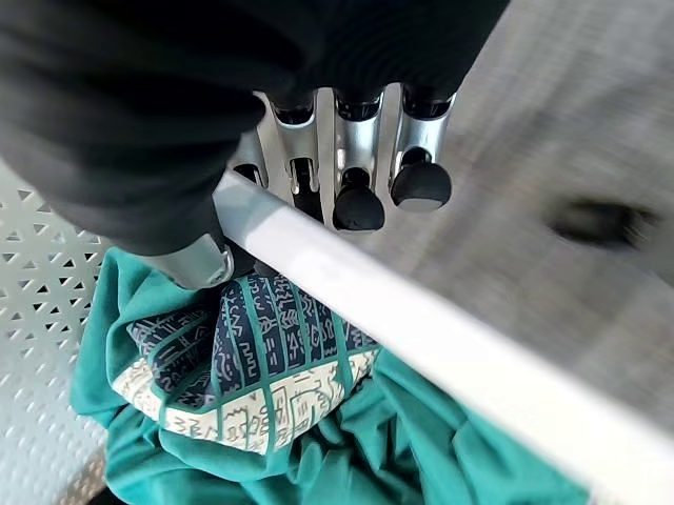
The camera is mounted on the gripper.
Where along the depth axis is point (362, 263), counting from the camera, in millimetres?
~85 mm
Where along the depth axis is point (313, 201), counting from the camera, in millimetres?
~141 mm
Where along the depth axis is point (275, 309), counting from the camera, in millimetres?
~135 mm
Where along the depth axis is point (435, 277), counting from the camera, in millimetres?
~755 mm
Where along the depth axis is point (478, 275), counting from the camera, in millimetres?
~690 mm
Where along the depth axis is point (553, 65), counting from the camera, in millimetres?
~564 mm
